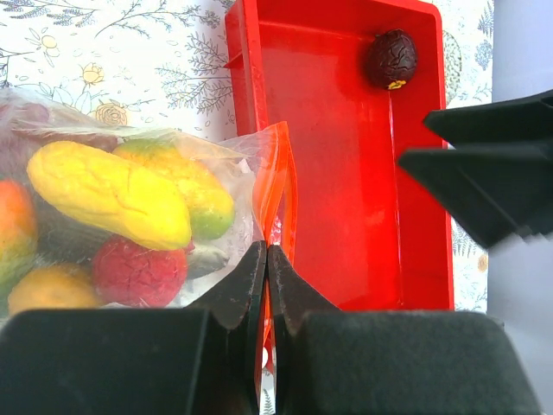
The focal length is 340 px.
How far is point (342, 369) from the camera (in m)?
0.03
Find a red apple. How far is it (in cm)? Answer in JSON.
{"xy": [138, 272], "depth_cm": 22.6}
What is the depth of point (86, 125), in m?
0.29
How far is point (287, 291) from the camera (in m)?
0.09
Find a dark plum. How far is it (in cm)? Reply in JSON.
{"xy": [391, 58], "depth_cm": 42.2}
